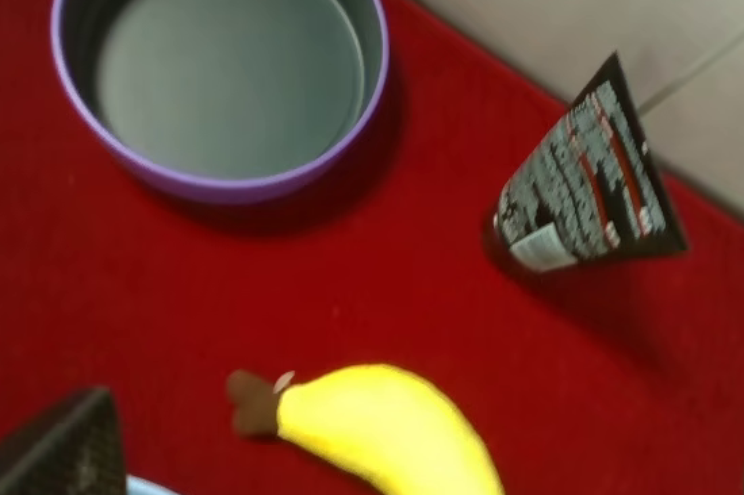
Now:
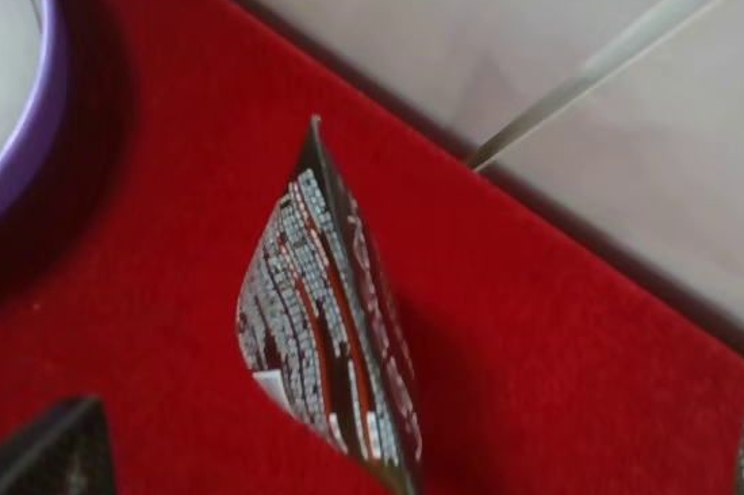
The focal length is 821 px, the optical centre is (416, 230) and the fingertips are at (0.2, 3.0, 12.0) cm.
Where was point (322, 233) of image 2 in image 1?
[611, 117]
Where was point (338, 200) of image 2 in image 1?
[625, 96]
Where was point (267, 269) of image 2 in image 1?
[552, 158]
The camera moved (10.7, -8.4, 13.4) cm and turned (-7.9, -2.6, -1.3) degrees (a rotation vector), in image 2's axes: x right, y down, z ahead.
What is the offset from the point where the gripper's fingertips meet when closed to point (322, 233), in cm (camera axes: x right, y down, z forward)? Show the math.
Match in image 1: (611, 117)
Lens distortion: small
Without the rotation = (611, 117) rotated by (7.9, 2.6, 1.3) degrees = (661, 2)
Parallax in x = 661 - 322 = 339 px
Pixels from centre = 661 - 416 = 245 px
Depth = (focal length * move right - pixels from centre * move ahead) / parallax = (821 * 10.7 - 245 * 13.4) / 339 = (8784.7 - 3283) / 339 = 5501.7 / 339 = 16.2 cm
Right of the camera = (x - centre x) * depth / focal length = (322 - 416) * 16.2 / 821 = -1.9 cm
Down from the camera = (y - centre y) * depth / focal length = (233 - 230) * 16.2 / 821 = 0.1 cm
From the fingertips = (right, down, depth) - fingertips = (-1.9, 0.1, 16.2) - (0.2, 3.0, 12.0) = (-2.1, -2.9, 4.2) cm
Between the fingers? no
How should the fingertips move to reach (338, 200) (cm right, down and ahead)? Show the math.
Match in image 1: (625, 96)
Lens distortion: small
Without the rotation = (625, 96) rotated by (7.9, 2.6, 1.3) degrees = (677, -21)
Parallax in x = 677 - 338 = 339 px
Pixels from centre = 677 - 416 = 261 px
Depth = (focal length * move right - pixels from centre * move ahead) / parallax = (821 * 10.7 - 261 * 13.4) / 339 = (8784.7 - 3497.4) / 339 = 5287.3 / 339 = 15.6 cm
Right of the camera = (x - centre x) * depth / focal length = (338 - 416) * 15.6 / 821 = -1.5 cm
Down from the camera = (y - centre y) * depth / focal length = (200 - 230) * 15.6 / 821 = -0.6 cm
From the fingertips = (right, down, depth) - fingertips = (-1.5, -0.6, 15.6) - (0.2, 3.0, 12.0) = (-1.7, -3.6, 3.6) cm
Between the fingers? no
